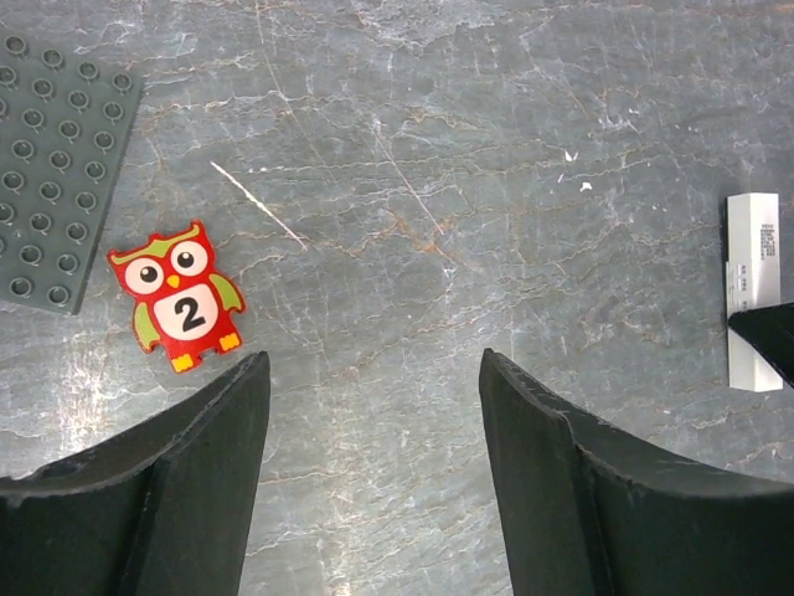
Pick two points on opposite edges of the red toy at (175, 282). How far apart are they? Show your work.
Actual size ~ 6.3 cm
Opposite edges: (157, 234), (203, 352)
Size in the image = sqrt((203 - 157)**2 + (352 - 234)**2) = 127 px
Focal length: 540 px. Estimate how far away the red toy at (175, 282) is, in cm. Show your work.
Depth = focal length * actual size / size in the image = 540 * 6.3 / 127 = 26.8 cm
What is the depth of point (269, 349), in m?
0.300
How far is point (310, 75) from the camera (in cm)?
31.6
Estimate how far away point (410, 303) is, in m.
0.331
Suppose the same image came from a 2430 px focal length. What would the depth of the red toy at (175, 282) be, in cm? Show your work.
Depth = focal length * actual size / size in the image = 2430 * 6.3 / 127 = 120.5 cm
